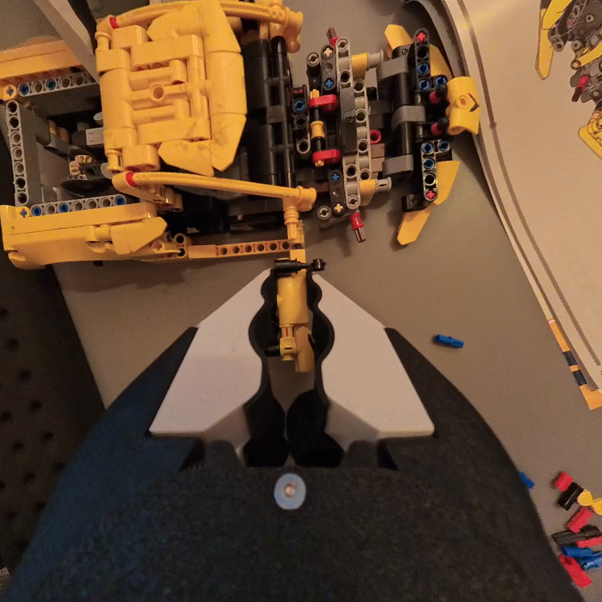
The point at (x=169, y=366) sits 3.1 in from the camera.
In camera coordinates, the point at (x=557, y=406) has a depth of 6.5 in.
Checking the point at (x=592, y=512) against the point at (x=172, y=143), the farther from the camera turns out to be the point at (x=592, y=512).
The point at (x=347, y=231) lies at a distance from the point at (x=209, y=245) of about 3.3 in.
The distance from the point at (x=465, y=1) to the point at (x=169, y=366) is 8.2 in.
The point at (x=209, y=245) is at a depth of 6.4 in.
The point at (x=557, y=406) and the point at (x=172, y=143) are 9.7 in apart.
